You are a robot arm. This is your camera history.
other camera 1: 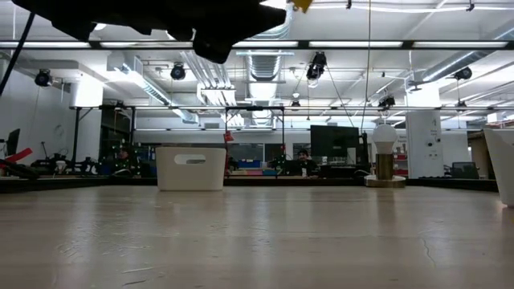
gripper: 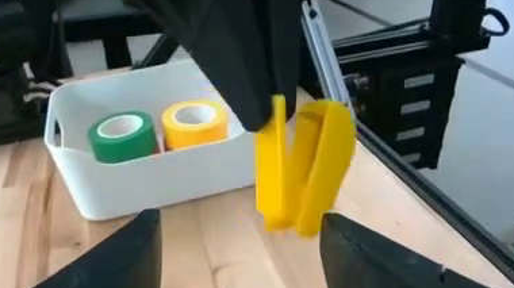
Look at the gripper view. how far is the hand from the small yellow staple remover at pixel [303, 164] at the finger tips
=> roughly 36 mm
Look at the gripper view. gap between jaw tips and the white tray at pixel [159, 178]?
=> roughly 264 mm
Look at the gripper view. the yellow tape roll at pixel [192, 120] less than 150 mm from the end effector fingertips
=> no
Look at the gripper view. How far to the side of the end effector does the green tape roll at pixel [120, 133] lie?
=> left 88 mm
